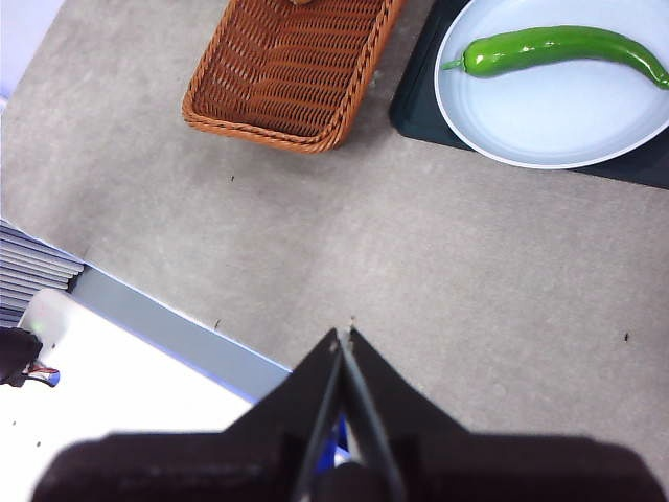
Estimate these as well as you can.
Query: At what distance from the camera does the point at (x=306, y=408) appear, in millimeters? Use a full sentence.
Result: Looking through the camera, the point at (x=306, y=408) is about 87 millimeters away.
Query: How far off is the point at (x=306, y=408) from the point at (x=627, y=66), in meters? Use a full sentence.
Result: The point at (x=627, y=66) and the point at (x=306, y=408) sit about 0.408 meters from each other.
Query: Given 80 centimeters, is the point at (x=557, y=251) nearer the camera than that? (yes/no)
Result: Yes
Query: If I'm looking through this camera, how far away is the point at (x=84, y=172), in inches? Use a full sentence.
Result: Seen from the camera, the point at (x=84, y=172) lies at a depth of 24.2 inches.
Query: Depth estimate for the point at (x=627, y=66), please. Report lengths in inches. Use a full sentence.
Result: The estimated depth of the point at (x=627, y=66) from the camera is 14.7 inches.
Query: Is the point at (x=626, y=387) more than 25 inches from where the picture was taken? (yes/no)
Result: No
